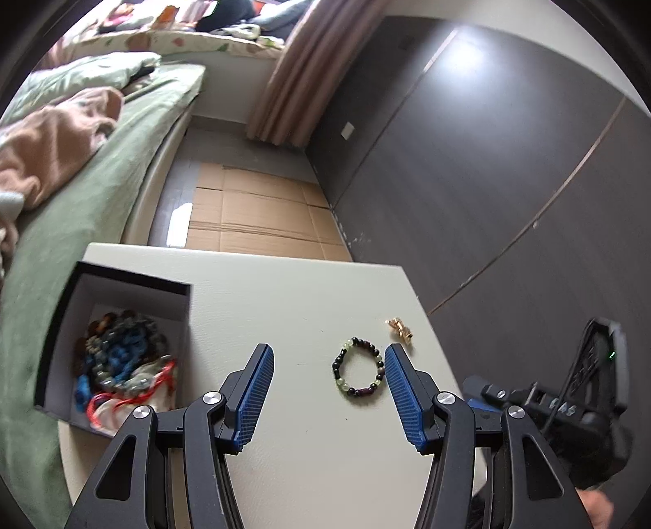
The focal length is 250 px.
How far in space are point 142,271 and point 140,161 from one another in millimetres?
325

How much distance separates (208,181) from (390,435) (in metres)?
1.166

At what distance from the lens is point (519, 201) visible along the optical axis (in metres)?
0.494

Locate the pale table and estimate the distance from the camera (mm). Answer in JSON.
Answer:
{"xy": [293, 294], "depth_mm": 273}

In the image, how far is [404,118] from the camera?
2.843 ft

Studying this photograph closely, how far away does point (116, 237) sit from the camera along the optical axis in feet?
0.960

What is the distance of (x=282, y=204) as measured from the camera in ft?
3.783

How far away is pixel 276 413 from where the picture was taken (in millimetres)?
181

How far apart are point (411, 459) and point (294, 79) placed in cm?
159.6

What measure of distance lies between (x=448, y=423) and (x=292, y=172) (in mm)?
1473

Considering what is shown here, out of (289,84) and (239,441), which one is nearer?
(239,441)

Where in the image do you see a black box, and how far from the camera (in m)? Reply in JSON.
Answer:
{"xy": [128, 285], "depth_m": 0.147}

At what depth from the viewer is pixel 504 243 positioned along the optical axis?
0.533 metres

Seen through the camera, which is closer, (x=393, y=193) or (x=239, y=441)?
(x=239, y=441)

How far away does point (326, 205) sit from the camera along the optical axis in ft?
4.296

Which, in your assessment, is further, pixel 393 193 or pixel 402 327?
pixel 393 193

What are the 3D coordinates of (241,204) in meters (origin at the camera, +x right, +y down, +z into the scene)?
(-0.359, -0.263, 1.026)

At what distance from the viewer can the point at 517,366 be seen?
454 mm

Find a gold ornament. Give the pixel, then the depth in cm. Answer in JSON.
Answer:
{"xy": [399, 327], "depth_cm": 30.2}

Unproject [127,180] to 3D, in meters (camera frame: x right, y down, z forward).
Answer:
(-0.326, -0.146, 0.305)

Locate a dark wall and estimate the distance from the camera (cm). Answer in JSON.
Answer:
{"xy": [489, 182], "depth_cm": 57.3}
